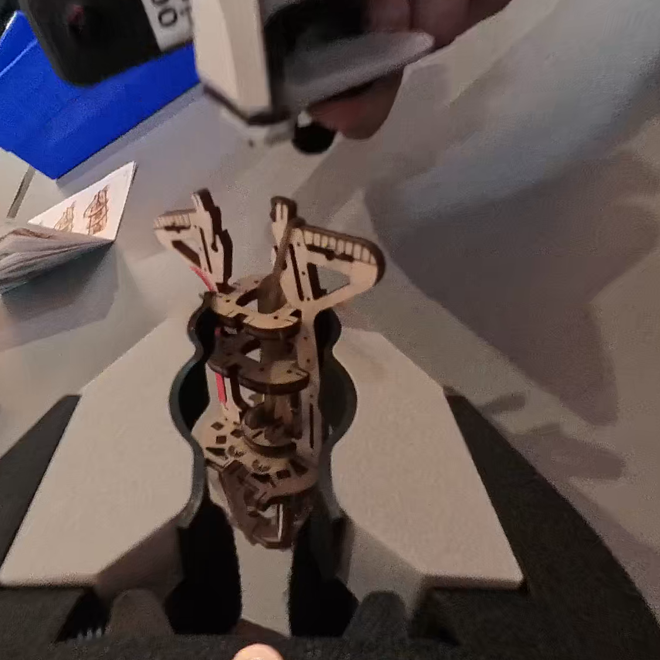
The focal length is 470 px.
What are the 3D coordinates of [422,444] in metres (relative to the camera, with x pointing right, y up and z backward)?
(0.016, -0.021, -0.086)

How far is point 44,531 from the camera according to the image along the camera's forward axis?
62 millimetres

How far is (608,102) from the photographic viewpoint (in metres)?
0.21

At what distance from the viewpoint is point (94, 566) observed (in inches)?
2.31

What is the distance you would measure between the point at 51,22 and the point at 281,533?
0.22 metres

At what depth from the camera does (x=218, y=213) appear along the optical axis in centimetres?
11.8

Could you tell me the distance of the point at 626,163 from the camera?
0.20 meters

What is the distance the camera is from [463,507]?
0.246 feet

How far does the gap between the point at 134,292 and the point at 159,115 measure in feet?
0.70

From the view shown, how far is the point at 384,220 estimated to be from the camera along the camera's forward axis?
0.777ft

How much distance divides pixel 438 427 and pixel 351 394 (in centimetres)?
1.8

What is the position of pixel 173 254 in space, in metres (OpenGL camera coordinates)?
(-0.108, 0.050, -0.309)

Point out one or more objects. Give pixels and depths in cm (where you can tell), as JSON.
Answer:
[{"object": "wooden model", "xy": [260, 401]}, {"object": "grey desk", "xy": [616, 273], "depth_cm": 17.6}]

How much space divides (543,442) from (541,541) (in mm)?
94

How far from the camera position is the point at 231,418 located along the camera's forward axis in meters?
0.15
